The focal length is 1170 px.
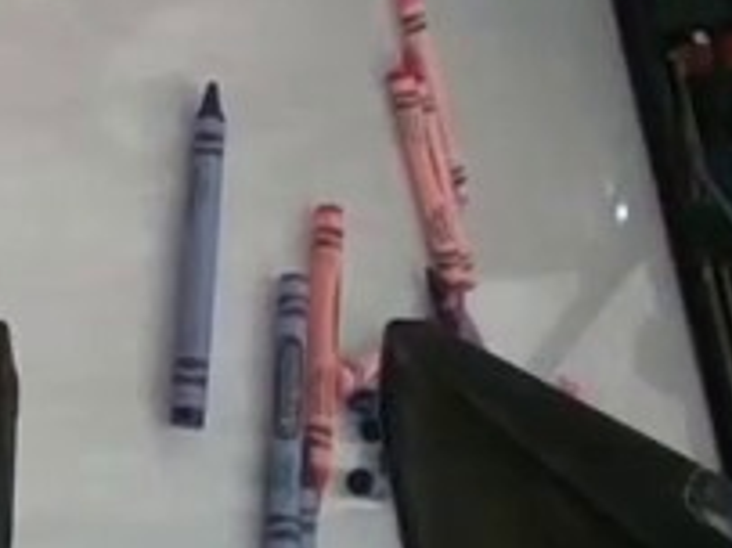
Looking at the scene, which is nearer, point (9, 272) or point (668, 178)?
point (9, 272)

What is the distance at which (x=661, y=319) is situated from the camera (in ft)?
2.688

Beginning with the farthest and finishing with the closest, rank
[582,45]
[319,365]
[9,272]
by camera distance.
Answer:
[582,45] → [319,365] → [9,272]

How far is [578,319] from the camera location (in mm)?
644

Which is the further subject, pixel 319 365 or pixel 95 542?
pixel 319 365

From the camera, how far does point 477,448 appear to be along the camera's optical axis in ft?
0.293

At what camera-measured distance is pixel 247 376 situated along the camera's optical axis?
1.076 ft

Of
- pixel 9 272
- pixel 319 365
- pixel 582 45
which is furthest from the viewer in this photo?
pixel 582 45

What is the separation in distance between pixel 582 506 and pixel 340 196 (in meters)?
0.329

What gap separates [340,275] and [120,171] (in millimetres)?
102

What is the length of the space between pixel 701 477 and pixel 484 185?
1.526 feet

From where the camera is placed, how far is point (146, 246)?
29.1 cm

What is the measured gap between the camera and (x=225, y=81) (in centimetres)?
33.9

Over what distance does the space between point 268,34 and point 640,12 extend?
1.649 feet

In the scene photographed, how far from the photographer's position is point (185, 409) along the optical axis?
0.938ft

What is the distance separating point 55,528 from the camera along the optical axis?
0.246 m

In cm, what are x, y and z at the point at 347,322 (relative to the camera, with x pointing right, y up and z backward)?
(-0.8, -1.6, -39.3)

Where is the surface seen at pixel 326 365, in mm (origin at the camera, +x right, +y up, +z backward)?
(-13, -27, -351)

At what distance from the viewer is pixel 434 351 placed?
0.333 feet

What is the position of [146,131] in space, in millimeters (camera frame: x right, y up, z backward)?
(-57, 37, -297)

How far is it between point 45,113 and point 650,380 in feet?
1.857

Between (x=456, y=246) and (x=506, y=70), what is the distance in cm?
15.8

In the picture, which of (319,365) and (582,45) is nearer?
(319,365)
